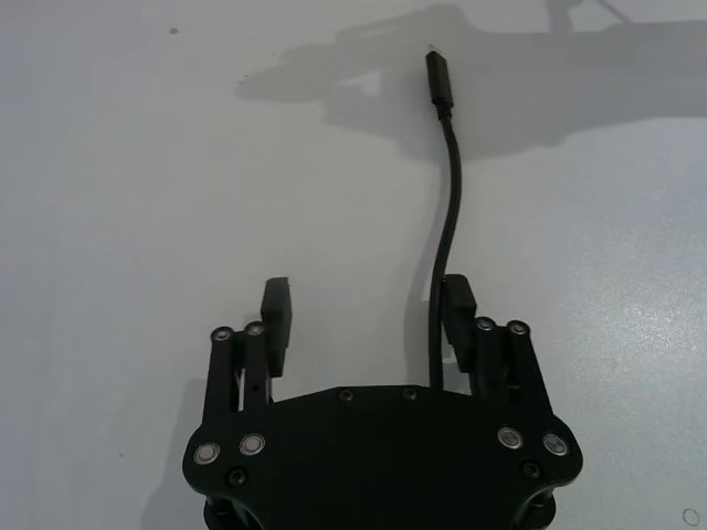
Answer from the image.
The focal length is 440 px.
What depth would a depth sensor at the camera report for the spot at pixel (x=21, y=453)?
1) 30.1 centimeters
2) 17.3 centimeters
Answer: 2
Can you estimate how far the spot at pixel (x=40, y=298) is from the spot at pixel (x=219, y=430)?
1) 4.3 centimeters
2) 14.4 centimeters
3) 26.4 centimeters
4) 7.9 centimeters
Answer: 2
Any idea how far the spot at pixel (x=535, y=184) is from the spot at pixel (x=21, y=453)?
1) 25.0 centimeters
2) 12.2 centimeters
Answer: 1
